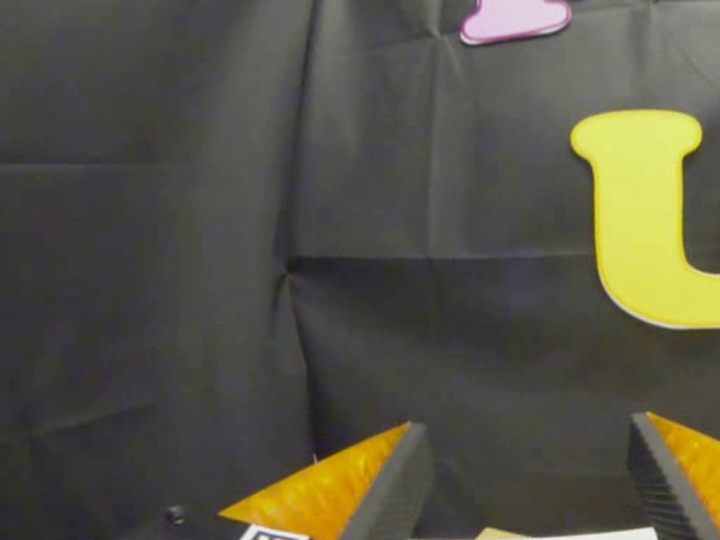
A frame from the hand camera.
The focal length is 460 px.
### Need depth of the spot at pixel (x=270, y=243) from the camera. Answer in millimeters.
~827 millimeters

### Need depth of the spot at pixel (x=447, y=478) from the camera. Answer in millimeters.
~704 millimeters

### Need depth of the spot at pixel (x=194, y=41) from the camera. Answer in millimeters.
~667 millimeters

